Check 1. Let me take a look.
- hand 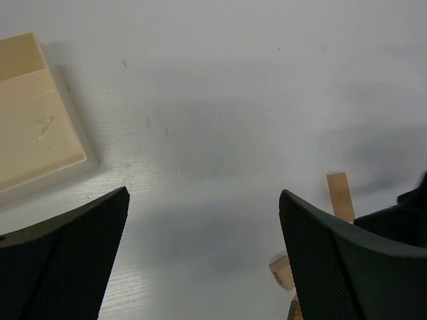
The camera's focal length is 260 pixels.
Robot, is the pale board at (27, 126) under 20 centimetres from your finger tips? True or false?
false
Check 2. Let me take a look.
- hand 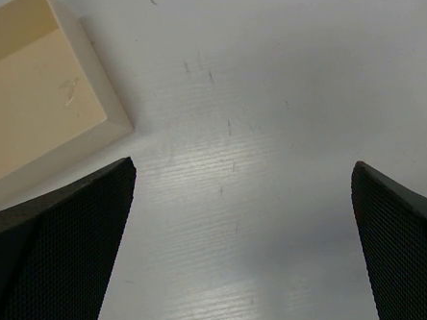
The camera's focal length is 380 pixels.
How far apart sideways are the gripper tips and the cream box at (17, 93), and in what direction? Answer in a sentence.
The side offset from the fingertips to the cream box at (17, 93) works out to 25.5 centimetres to the left.
